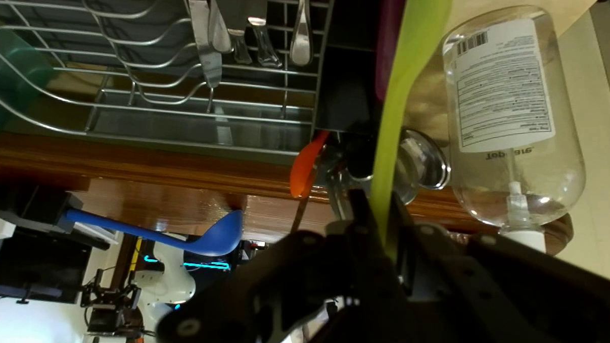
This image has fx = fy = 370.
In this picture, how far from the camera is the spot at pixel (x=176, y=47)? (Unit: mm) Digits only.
363
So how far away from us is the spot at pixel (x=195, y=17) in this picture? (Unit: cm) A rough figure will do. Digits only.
32
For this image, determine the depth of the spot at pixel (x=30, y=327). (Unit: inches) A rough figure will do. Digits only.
112
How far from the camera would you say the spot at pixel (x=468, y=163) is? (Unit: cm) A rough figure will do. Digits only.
33
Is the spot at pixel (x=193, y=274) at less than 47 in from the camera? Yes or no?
no
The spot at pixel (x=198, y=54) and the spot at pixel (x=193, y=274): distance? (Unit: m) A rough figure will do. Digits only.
1.40
